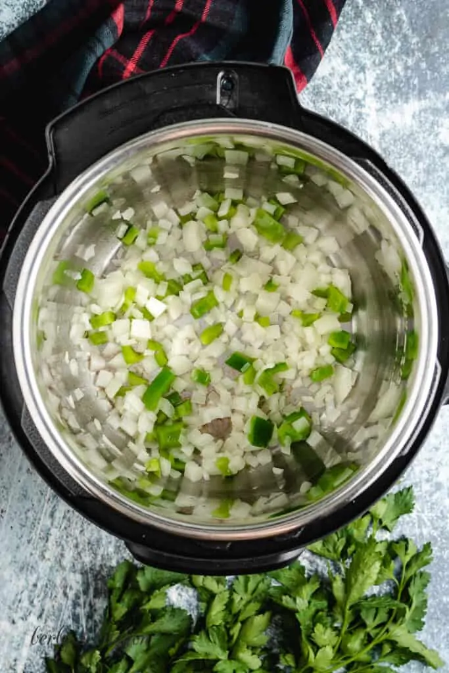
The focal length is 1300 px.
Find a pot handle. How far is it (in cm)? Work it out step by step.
Location: (167, 108)
Endpoints: (48, 140), (290, 75)
Apparent size = √((290 − 48)² + (140 − 75)²) = 251 px
True size ≈ 13.9 cm
Distance from the camera = focal length × true size / apparent size = 1300 × 13.9 / 251 = 72.0 cm
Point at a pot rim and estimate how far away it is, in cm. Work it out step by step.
Location: (420, 371)
Endpoints: (12, 317), (437, 344)
Apparent size = √((437 − 12)² + (344 − 317)²) = 426 px
True size ≈ 23.2 cm
Distance from the camera = focal length × true size / apparent size = 1300 × 23.2 / 426 = 70.8 cm
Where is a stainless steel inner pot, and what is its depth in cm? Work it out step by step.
Location: (370, 324)
Endpoints: (20, 277), (434, 358)
Apparent size = √((434 − 20)² + (358 − 277)²) = 422 px
True size ≈ 24.0 cm
Distance from the camera = focal length × true size / apparent size = 1300 × 24.0 / 422 = 73.9 cm
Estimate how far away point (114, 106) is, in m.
0.72
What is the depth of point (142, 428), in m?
0.79
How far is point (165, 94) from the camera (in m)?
0.72
